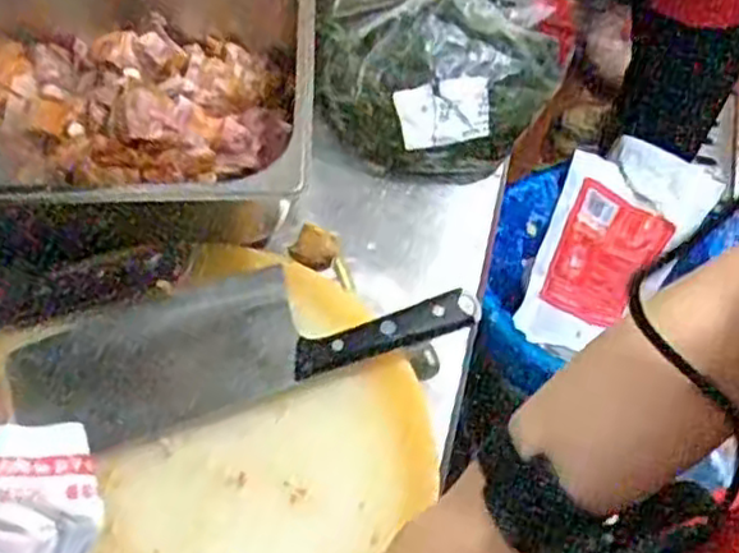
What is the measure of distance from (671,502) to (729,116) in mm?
1629

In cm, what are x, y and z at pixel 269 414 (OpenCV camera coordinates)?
(-6.7, 9.3, 56.6)

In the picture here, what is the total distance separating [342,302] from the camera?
0.622 m

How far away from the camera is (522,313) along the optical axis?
118.9 cm

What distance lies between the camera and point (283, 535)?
532mm

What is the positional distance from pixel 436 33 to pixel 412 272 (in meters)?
0.192

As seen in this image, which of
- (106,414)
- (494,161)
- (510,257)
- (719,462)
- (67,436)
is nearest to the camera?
(719,462)

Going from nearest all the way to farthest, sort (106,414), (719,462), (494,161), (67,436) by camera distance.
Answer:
(719,462) → (67,436) → (106,414) → (494,161)

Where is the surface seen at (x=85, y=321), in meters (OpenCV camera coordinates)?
(-0.199, 0.032, 0.602)

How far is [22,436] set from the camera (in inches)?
19.85

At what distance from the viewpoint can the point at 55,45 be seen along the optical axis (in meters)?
0.744

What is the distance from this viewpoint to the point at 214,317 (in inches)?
23.70

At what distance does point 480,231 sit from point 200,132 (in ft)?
0.797

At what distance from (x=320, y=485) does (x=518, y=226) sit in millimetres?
733

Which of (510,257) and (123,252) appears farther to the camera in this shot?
(510,257)

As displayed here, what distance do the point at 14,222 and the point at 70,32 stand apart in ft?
0.836

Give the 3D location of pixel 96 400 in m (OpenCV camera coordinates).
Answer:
(-0.183, 0.084, 0.575)

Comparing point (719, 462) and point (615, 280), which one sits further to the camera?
point (615, 280)

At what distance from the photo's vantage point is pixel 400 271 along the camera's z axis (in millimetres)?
692

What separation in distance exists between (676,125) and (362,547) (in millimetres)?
1497

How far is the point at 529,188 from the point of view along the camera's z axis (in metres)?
1.214

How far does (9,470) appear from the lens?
0.491 meters
